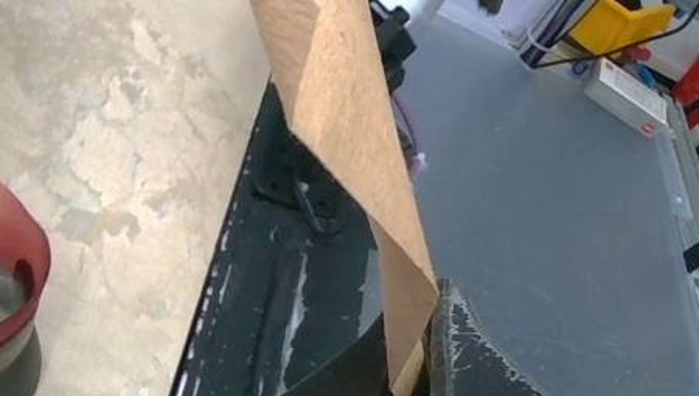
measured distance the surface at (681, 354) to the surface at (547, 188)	0.22 m.
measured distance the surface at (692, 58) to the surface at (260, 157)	2.60 m.
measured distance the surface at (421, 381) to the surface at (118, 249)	0.41 m.
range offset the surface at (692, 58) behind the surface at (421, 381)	2.51 m.
